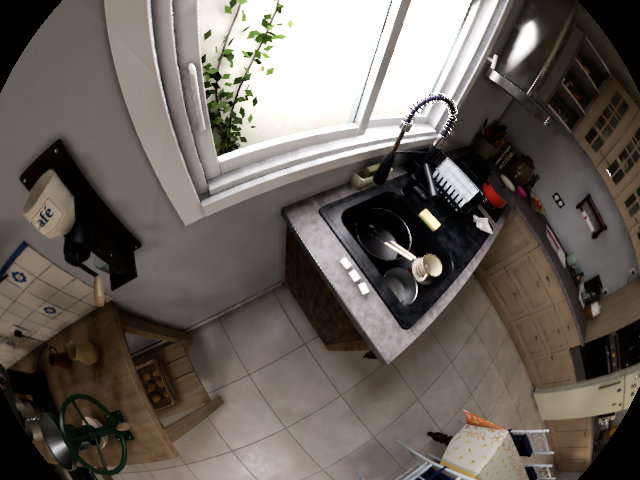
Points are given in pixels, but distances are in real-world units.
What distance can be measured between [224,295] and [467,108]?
5.983ft

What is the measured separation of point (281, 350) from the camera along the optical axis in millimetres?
1305

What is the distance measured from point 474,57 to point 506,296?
2.110 metres

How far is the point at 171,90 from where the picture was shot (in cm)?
25.4

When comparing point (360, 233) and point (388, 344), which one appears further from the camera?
point (360, 233)

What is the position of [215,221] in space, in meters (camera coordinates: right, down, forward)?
(-0.327, -0.058, 0.608)

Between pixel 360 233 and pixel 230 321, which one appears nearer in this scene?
pixel 360 233

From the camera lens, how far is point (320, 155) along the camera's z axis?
2.117ft

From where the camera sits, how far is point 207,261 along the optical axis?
0.751 metres

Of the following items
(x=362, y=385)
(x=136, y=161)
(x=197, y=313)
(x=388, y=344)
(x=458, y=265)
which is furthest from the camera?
(x=362, y=385)

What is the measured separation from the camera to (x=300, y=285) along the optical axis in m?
1.150

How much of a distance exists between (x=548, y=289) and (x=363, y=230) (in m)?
1.911

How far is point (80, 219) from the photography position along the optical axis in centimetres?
22.7

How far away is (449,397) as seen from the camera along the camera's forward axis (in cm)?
122.1

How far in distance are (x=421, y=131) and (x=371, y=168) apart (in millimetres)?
377

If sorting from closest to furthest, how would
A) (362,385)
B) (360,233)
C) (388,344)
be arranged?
(388,344)
(360,233)
(362,385)

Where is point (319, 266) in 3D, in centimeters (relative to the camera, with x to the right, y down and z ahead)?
(-0.2, 8.5, 67.6)

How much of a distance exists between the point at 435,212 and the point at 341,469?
1.823 metres

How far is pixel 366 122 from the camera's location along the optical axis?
66.9cm

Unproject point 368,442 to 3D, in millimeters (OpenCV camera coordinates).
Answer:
(353, 1473, 1012)

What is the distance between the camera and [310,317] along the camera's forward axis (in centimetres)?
132.4

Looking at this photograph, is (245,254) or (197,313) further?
(197,313)

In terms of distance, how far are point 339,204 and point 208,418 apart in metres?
1.610
